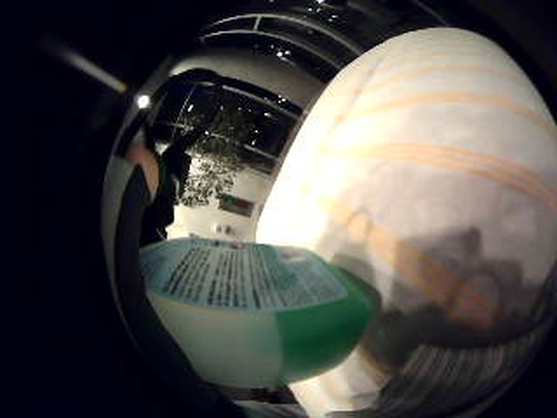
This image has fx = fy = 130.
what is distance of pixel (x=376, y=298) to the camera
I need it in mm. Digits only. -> 53
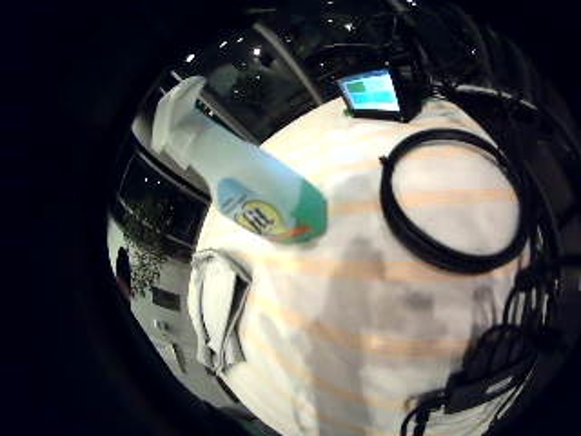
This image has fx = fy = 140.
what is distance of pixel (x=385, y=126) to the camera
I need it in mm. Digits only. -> 178
